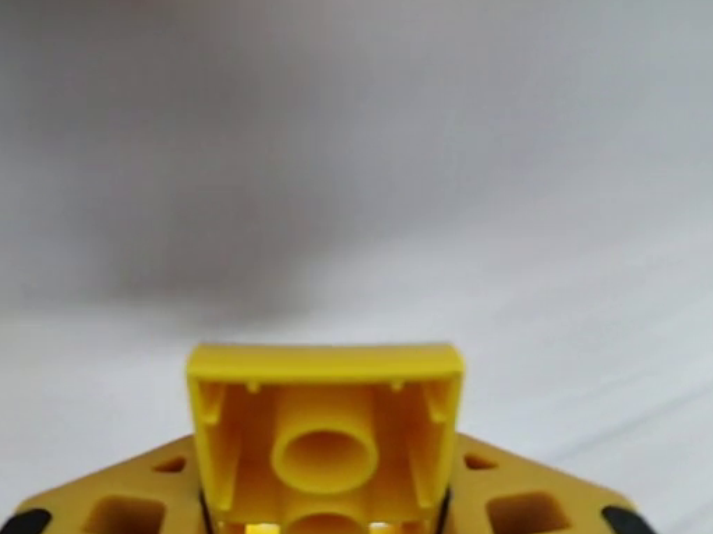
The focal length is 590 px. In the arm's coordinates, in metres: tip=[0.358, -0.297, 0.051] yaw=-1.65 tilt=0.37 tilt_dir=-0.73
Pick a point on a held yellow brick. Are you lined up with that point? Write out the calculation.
Held yellow brick: at (325, 428)
Going straight down, the gripper lands at: (319, 476)
Offset right in the image ≈ -0.005 m
Offset up in the image ≈ 0.025 m
Image right, in the arm's axes = (cos(yaw), sin(yaw)) = (cos(-1.65), sin(-1.65)) = (-0.079, -0.997)
Image up, in the arm's axes = (-sin(yaw), cos(yaw)) = (0.997, -0.079)
Move = offset right × image right + offset up × image up = -0.005 × (-0.079, -0.997) + 0.025 × (0.997, -0.079) = (0.025, 0.003) m
Goal = tip + move = (0.358, -0.297) + (0.025, 0.003) = (0.383, -0.294) m
Length of the move = √(0.025² + 0.003²) = 0.025 m
Lined up (within 0.02 m)? 0.025 ≥ 0.02, so no
